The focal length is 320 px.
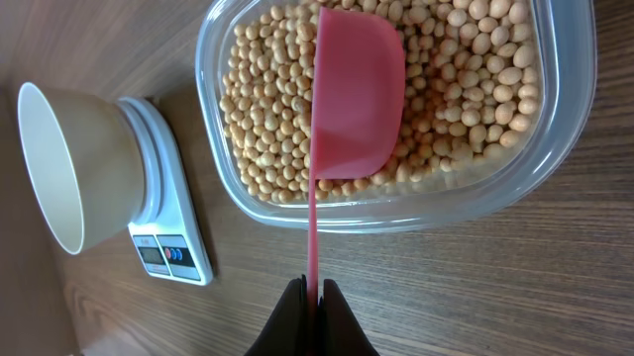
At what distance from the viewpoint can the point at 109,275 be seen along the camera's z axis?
59.7cm

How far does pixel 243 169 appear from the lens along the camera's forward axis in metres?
0.172

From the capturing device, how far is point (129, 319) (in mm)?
577

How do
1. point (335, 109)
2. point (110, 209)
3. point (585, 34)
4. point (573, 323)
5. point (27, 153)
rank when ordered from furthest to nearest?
point (27, 153) > point (110, 209) > point (573, 323) > point (335, 109) > point (585, 34)

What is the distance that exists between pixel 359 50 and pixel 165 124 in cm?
28.3

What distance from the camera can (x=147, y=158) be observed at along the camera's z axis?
1.026 ft

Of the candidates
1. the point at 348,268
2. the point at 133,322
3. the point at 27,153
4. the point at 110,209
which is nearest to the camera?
the point at 348,268

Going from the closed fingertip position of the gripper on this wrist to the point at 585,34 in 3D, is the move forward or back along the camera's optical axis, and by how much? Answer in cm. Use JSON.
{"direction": "back", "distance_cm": 1.8}

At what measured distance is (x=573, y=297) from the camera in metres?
0.148

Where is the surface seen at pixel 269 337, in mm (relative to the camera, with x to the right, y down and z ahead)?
(-8, 31, 61)

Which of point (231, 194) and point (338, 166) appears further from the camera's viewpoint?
point (231, 194)

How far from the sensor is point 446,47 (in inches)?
4.77

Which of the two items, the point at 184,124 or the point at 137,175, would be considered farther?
the point at 184,124

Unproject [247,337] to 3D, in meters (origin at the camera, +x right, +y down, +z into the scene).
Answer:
(-0.070, 0.168, 0.334)

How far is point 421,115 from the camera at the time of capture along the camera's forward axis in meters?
0.131

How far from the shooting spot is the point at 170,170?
0.322m

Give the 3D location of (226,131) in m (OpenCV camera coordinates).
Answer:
(-0.047, -0.025, 0.173)

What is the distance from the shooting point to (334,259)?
236 mm

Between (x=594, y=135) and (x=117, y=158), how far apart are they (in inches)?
13.00

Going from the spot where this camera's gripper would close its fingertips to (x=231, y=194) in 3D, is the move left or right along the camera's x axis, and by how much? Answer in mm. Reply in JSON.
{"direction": "left", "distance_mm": 45}

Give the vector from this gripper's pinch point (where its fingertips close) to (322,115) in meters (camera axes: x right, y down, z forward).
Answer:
(0.003, -0.056, 0.014)

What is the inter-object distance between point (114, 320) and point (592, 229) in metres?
0.772

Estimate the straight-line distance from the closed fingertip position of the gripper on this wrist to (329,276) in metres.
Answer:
0.154

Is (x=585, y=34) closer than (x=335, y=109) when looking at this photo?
Yes

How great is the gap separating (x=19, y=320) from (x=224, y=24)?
1.116 meters

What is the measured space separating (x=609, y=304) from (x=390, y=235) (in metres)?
0.105

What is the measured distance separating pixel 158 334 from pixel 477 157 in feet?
1.773
